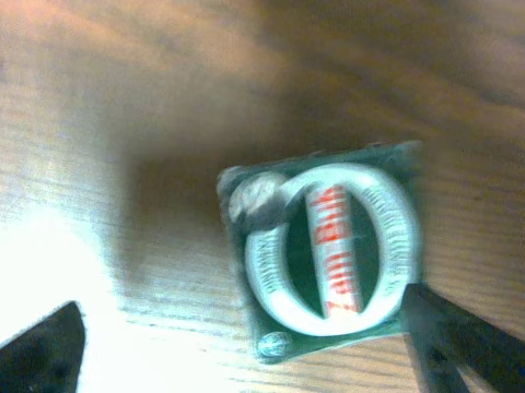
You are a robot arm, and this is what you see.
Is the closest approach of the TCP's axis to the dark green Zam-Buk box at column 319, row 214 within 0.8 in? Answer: no
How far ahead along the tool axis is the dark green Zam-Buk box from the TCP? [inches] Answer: roughly 1.2 in
